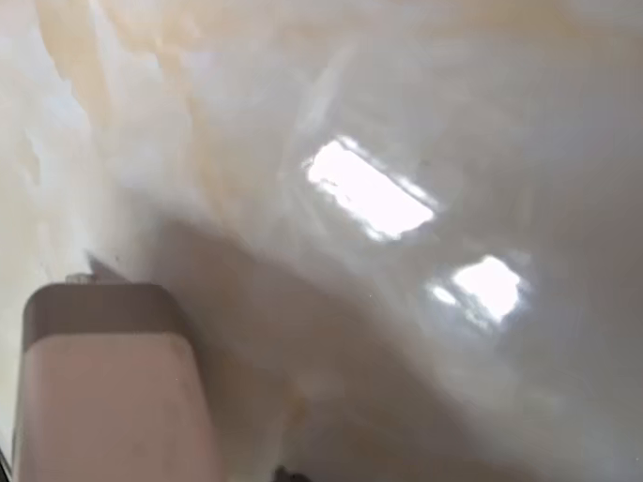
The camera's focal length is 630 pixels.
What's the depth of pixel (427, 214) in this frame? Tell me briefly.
By my estimate, pixel (427, 214) is 83 mm from the camera.
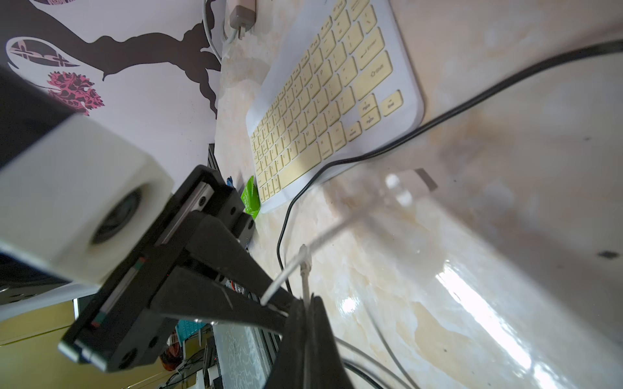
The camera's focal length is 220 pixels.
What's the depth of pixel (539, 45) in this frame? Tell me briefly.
By my estimate, pixel (539, 45) is 86 mm from the camera.
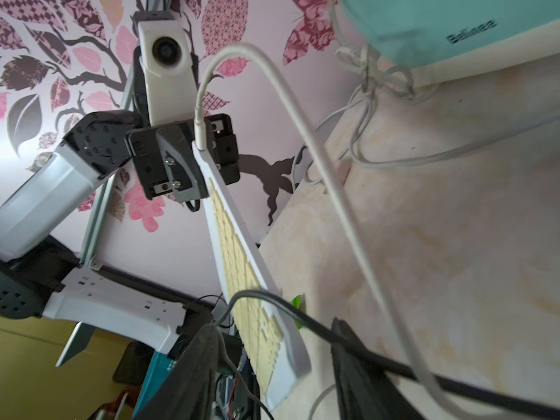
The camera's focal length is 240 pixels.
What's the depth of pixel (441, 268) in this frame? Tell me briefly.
By my estimate, pixel (441, 268) is 226 mm from the camera.
